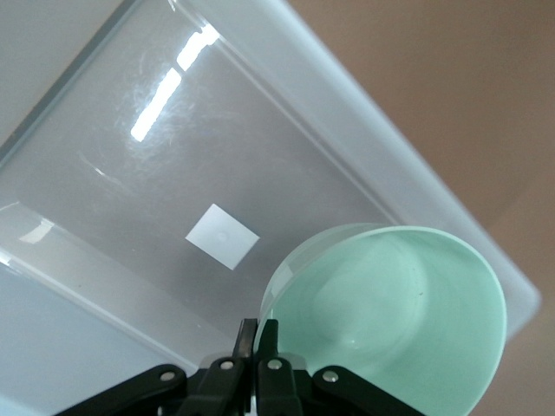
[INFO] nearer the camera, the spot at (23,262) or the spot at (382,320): The spot at (382,320).
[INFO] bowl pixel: (391,321)
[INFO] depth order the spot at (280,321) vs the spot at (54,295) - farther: The spot at (54,295).
